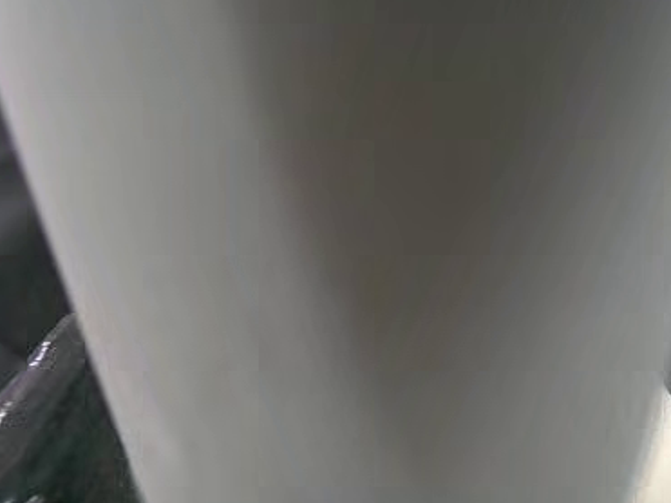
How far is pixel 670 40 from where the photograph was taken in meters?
0.05

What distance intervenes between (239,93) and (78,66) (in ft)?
0.04

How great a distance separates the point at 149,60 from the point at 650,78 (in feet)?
0.11

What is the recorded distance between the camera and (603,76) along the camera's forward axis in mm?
45

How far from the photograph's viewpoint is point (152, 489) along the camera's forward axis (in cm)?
6.8

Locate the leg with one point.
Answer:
(375,190)

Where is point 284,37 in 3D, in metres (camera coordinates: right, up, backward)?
(-0.003, 0.013, -0.043)

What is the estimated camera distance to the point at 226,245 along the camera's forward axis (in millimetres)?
51

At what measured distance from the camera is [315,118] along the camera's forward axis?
45 millimetres

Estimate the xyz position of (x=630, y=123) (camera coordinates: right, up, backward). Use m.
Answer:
(0.020, 0.009, -0.048)

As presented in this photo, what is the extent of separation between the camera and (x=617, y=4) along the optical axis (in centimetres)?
4.3

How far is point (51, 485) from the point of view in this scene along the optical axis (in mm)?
63

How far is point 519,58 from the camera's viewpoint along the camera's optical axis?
4.3cm
